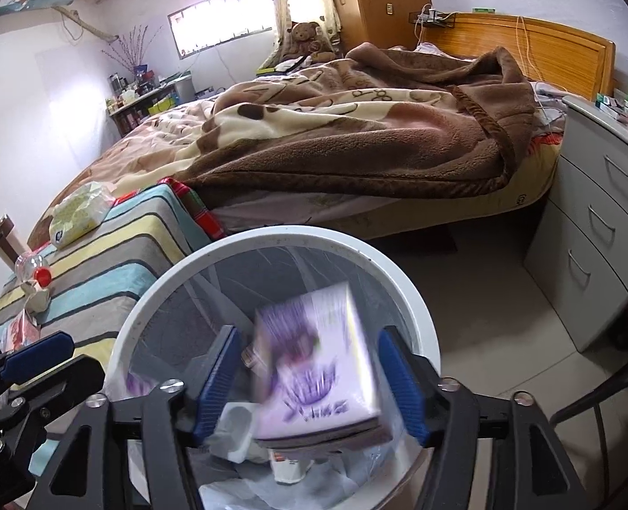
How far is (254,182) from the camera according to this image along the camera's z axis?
1.499 ft

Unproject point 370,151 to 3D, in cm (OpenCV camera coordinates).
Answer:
(9.9, -18.1, 45.2)

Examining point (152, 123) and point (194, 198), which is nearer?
point (194, 198)

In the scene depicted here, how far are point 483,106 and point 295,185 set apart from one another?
0.481m

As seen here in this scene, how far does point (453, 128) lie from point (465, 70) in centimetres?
33.9

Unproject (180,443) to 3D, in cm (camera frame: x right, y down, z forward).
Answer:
(-3.3, 4.7, 5.0)

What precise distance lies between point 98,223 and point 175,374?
0.325m

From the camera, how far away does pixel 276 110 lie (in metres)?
0.620

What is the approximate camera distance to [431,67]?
2.224 ft

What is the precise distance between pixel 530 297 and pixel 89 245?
3.564 feet

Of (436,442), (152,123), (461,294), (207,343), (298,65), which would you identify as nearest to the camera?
(436,442)

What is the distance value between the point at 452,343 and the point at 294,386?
2.172ft

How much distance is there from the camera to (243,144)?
56.7 cm

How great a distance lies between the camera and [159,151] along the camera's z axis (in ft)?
2.296

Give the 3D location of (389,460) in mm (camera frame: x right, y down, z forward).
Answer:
(37, 97, 100)

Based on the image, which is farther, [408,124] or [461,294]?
[461,294]

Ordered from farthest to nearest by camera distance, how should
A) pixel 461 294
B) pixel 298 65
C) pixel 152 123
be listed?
pixel 298 65 → pixel 152 123 → pixel 461 294

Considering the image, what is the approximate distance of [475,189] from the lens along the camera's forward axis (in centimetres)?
44.5

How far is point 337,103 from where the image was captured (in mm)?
713

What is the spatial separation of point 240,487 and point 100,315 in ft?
0.699

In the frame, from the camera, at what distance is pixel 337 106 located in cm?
63.7

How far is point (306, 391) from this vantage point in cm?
9.9
